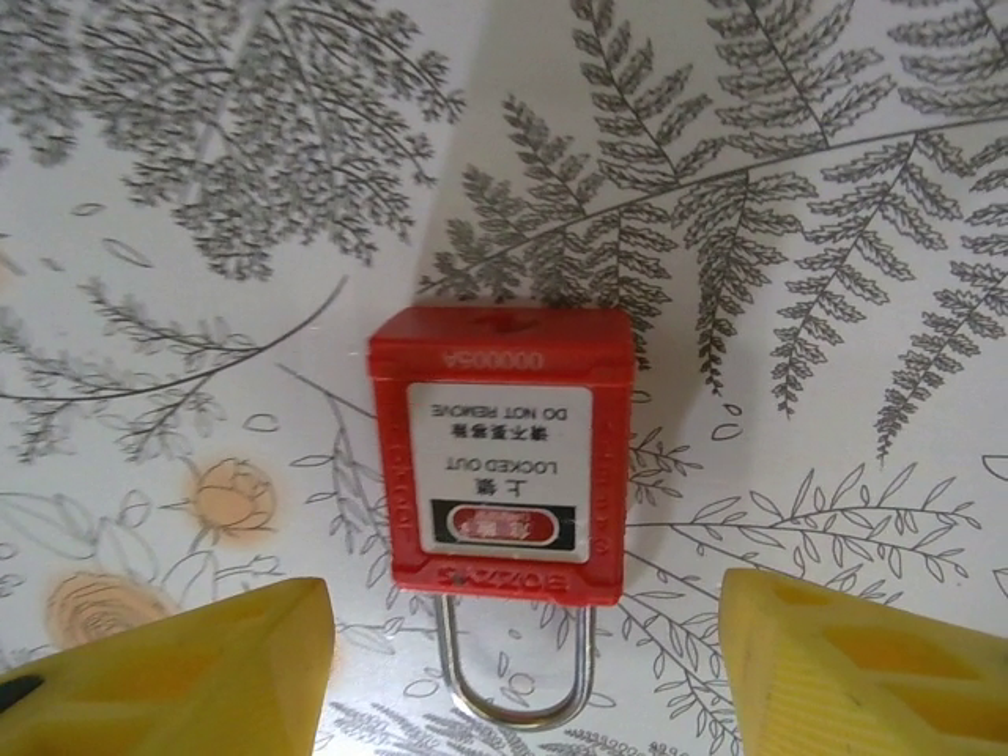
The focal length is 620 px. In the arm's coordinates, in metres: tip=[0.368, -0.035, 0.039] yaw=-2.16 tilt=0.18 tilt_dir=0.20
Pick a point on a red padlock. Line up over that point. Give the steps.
Red padlock: at (500, 473)
Where the gripper would land: (525, 581)
Offset right in the image: about -0.003 m
Offset up in the image: about 0.019 m
Image right, in the arm's axes = (cos(yaw), sin(yaw)) = (cos(-2.16), sin(-2.16)) = (-0.556, -0.831)
Image up, in the arm's axes = (-sin(yaw), cos(yaw)) = (0.831, -0.556)
Move = offset right * image right + offset up * image up = -0.003 * (-0.556, -0.831) + 0.019 * (0.831, -0.556) = (0.017, -0.008) m
Target = tip + move = (0.368, -0.035) + (0.017, -0.008) = (0.385, -0.043) m
Distance to move = sqrt(0.017^2 + (-0.008)^2) = 0.019 m
Lined up to begin with (within 0.02 m)? 0.019 < 0.02, so yes
